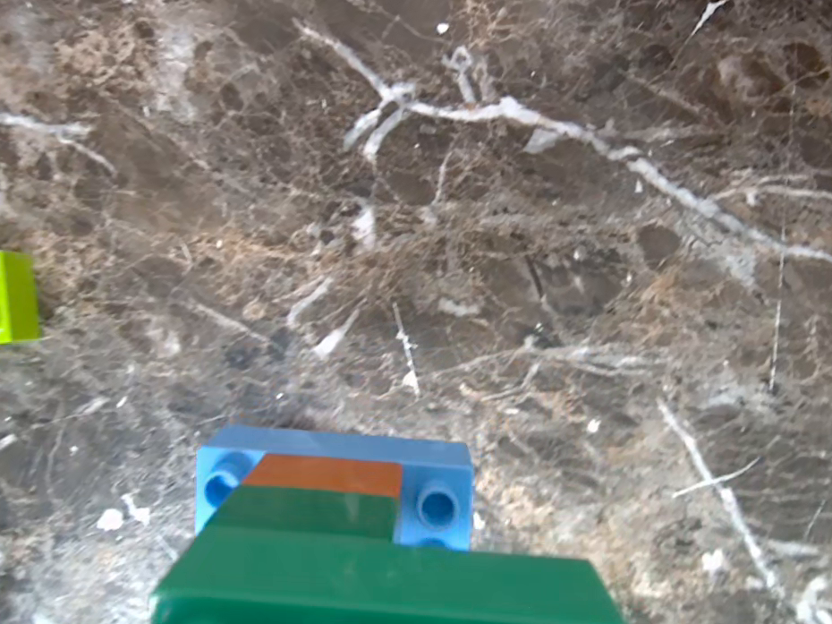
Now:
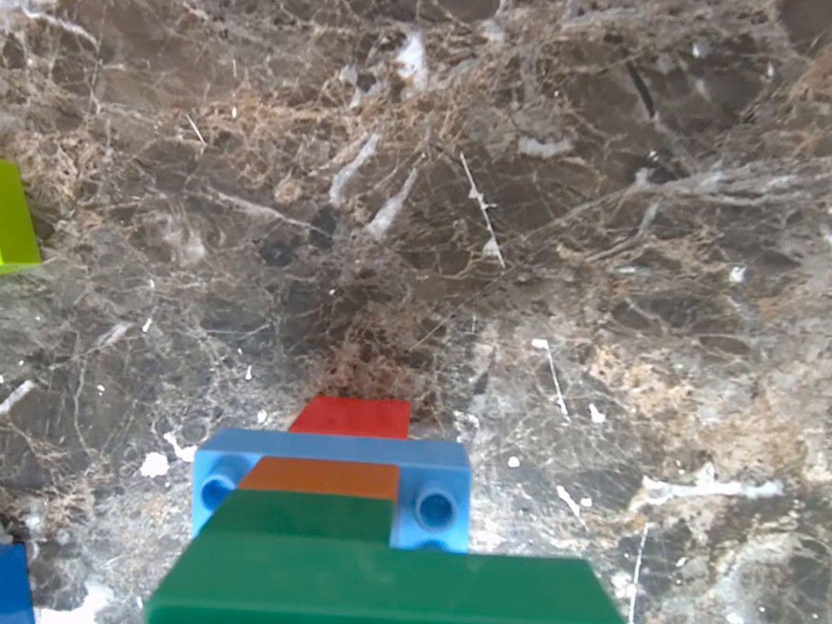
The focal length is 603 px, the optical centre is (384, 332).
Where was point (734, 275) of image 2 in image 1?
[592, 426]
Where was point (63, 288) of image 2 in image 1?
[54, 362]
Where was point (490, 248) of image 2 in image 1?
[409, 379]
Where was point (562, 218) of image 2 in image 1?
[466, 364]
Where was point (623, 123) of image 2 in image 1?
[518, 300]
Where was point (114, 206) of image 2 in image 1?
[109, 301]
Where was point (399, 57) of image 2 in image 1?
[354, 223]
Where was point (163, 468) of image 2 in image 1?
[117, 523]
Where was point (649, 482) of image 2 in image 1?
hidden
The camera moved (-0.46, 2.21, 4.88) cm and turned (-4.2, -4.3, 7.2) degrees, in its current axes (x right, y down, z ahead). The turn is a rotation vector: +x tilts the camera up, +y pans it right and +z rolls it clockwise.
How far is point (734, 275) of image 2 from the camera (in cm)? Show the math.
Match in image 1: (592, 426)
Lens distortion: small
Without the rotation = (592, 426) rotated by (4.2, 4.3, -7.2) degrees = (650, 353)
Shift in x = 650 - 734 = -84 px
Pixels from centre = 650 - 384 = 266 px
Depth = (focal length · move right - pixels from centre · move ahead) / shift = (603 · (-0.46) - 266 · 4.88) / (-84) = (-277.38 - 1298.08) / (-84) = -1575.46 / (-84) = 18.8 cm
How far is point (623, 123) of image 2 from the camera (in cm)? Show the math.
Match in image 1: (518, 300)
Lens distortion: small, but non-square pixels can throw off triangulation
Estimated depth ≈ 18.1 cm
